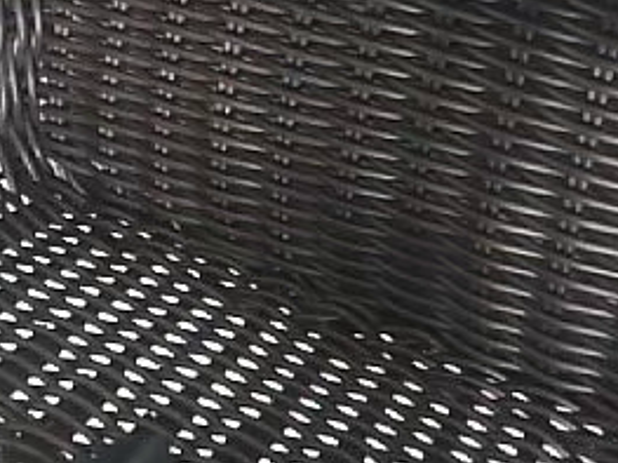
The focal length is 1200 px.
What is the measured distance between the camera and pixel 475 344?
31.9 cm

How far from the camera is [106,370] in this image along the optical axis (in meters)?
0.322

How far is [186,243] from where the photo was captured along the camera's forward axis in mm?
358

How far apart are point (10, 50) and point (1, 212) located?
0.048 m

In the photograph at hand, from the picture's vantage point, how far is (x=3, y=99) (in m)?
0.371

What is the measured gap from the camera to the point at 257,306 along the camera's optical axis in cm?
34.2

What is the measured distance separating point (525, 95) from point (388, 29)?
0.134ft

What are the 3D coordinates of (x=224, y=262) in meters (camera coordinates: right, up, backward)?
(-0.024, -0.009, -0.353)

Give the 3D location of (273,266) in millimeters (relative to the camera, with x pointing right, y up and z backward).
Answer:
(-10, -10, -345)

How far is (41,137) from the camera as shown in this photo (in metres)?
0.376

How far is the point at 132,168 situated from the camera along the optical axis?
36.1cm

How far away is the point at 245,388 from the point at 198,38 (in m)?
0.099

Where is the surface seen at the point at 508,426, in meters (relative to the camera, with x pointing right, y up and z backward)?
(0.051, -0.050, -0.308)

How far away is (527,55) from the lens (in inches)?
11.71

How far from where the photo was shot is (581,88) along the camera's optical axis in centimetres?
29.2

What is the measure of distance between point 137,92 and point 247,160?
0.041 meters

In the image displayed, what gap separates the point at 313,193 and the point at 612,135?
0.281 ft

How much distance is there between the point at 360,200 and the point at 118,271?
0.250ft
